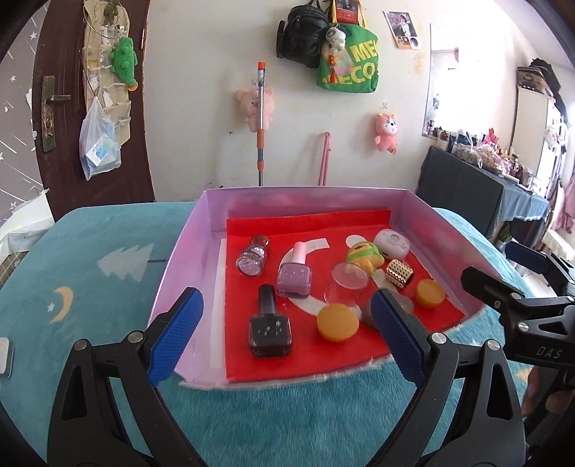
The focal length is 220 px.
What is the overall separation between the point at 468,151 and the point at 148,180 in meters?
2.005

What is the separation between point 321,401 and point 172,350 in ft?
0.406

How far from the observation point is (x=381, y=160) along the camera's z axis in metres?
1.266

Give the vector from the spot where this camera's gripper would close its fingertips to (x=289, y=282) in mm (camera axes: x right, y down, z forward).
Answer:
(4, 17, 84)

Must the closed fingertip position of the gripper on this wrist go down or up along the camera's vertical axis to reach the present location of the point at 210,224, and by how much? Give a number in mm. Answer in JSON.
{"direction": "up", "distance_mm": 41}

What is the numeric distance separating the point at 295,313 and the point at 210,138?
115.6 centimetres

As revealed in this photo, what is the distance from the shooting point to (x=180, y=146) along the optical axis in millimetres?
1106

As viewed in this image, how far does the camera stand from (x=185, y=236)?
0.195 m

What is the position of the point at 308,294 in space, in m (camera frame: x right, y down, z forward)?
(0.023, 0.066, 0.219)

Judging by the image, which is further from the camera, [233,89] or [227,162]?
[227,162]

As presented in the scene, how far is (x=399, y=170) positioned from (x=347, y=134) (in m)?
0.460

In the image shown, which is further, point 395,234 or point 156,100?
point 156,100

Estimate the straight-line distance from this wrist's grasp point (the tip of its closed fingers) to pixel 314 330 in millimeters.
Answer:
84

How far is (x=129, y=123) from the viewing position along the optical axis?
832 mm

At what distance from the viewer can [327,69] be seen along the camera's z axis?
83.2cm

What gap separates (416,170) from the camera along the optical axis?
1330 mm

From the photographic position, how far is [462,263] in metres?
0.207

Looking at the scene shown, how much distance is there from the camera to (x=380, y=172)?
131.4cm

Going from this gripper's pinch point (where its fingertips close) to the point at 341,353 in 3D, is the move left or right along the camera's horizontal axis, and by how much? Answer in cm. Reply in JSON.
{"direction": "right", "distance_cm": 4.8}

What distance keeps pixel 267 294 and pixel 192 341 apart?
0.084m

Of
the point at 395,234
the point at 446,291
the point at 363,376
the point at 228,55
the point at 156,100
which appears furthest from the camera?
the point at 156,100

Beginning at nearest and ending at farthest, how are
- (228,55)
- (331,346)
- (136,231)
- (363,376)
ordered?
1. (363,376)
2. (331,346)
3. (136,231)
4. (228,55)

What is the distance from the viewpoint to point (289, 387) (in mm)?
140

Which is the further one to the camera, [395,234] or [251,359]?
[395,234]

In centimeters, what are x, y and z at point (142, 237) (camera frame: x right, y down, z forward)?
(-21.8, 1.3, 28.9)

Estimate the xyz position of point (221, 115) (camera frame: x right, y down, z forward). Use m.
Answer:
(-0.344, -0.612, 1.045)

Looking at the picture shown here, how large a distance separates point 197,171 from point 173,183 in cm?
17.7
